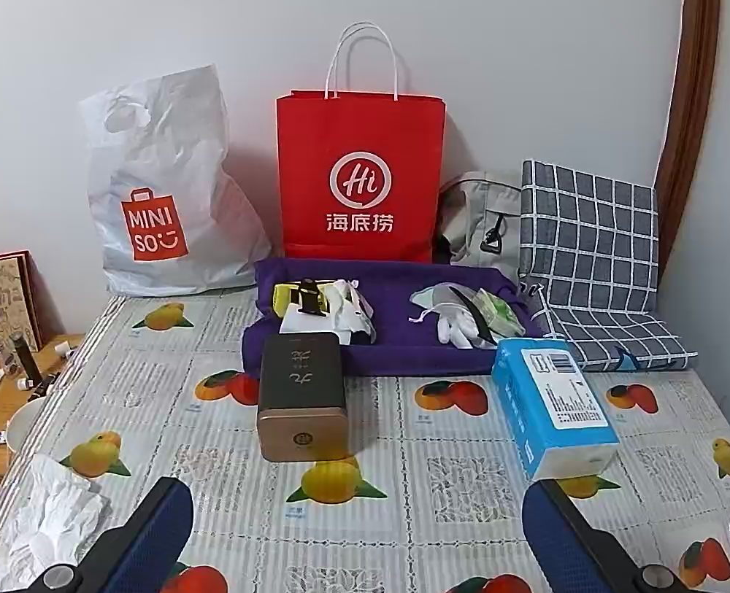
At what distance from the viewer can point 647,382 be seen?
51.9cm

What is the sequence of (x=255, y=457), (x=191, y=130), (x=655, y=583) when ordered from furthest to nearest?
(x=191, y=130) → (x=255, y=457) → (x=655, y=583)

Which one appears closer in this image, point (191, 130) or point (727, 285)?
point (191, 130)

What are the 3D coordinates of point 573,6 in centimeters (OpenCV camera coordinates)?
(35.1, -51.2, 59.2)

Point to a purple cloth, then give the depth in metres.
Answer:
(424,357), 0.496 metres

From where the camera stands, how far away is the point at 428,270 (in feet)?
2.195

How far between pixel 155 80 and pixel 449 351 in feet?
1.527

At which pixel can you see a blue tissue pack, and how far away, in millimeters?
[554, 404], 400 millimeters

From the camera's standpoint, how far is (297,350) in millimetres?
442

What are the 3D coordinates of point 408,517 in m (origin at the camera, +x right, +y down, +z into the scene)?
(0.039, 0.190, 0.353)

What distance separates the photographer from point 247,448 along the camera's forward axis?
1.344 feet

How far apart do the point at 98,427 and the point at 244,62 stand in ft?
1.848

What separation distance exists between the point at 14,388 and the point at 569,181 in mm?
1037

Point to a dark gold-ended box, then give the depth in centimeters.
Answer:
[304,398], 38.7 centimeters

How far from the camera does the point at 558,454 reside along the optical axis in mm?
365

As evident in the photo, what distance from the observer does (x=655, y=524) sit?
0.336 meters

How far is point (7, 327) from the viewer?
0.739 metres

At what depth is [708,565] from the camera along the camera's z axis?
28.6 cm

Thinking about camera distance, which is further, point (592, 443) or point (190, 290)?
point (190, 290)

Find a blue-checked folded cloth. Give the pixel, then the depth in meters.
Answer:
(592, 262), 0.625 meters

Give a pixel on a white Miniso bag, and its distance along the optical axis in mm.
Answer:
(161, 196), 516 mm

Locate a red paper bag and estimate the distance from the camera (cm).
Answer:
[360, 175], 61.6 cm

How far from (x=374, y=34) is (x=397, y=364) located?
1.660 feet
